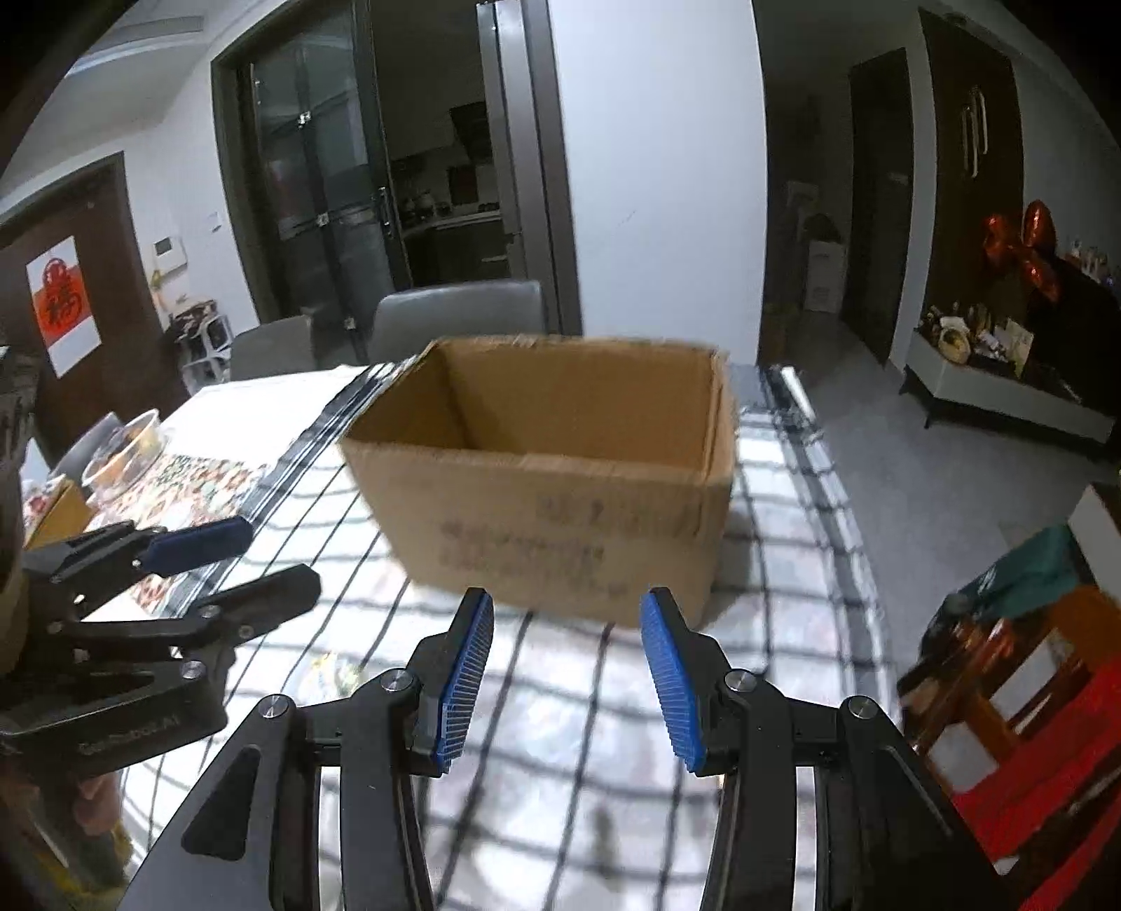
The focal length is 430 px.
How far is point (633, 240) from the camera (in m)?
1.163
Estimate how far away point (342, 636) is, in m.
0.305
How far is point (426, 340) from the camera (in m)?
0.736
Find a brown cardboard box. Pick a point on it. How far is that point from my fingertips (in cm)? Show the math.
Where the fingertips would meet: at (570, 601), depth: about 12.9 cm
Brown cardboard box: at (562, 476), depth: about 20.4 cm
Forward = object depth - fingertip depth = 20.4 - 12.9 = 7.5 cm
Right of the fingertips: about -0.3 cm
Down from the fingertips: about -4.0 cm
Straight-line distance = sqrt(forward^2 + right^2 + down^2) = sqrt(7.5^2 + (-0.3)^2 + (-4.0)^2) = 8.5 cm
